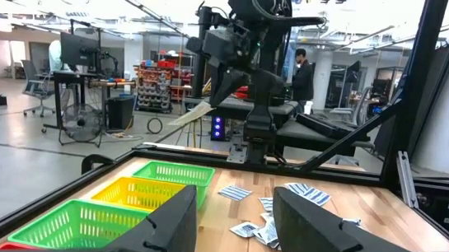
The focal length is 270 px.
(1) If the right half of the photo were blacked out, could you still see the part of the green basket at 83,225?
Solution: yes
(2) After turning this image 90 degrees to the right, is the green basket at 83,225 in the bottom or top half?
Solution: top
